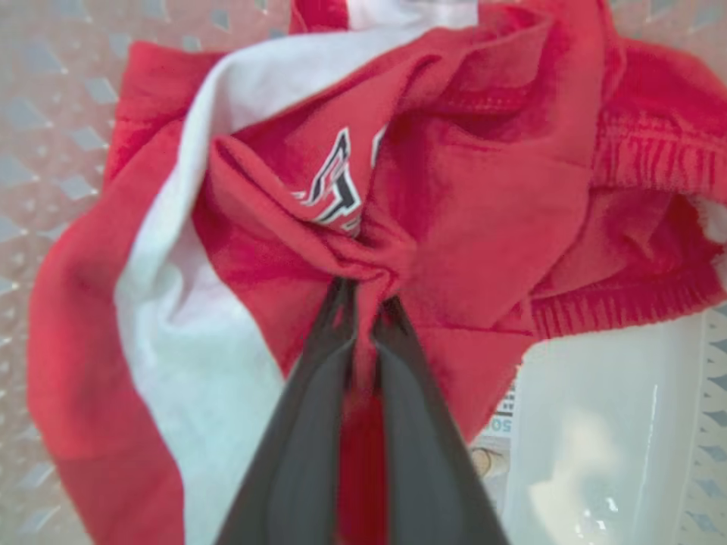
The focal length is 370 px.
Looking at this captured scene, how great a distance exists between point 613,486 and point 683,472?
0.026m

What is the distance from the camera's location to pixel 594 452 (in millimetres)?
155

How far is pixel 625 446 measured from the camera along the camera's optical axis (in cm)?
15.4

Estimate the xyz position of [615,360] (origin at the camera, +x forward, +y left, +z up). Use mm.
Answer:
(153, -103, -36)

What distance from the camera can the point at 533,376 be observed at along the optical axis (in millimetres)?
156

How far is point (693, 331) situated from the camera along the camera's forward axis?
0.142 metres

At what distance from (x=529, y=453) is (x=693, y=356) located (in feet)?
0.240

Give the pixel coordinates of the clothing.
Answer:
[473,190]

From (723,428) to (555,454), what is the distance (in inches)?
2.32

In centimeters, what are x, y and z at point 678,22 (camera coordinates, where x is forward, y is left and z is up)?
(9.4, -8.4, 6.7)

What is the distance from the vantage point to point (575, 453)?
156mm

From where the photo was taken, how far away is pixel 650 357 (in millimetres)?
150

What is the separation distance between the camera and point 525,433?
0.157 meters

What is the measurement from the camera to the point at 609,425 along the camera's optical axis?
0.154m
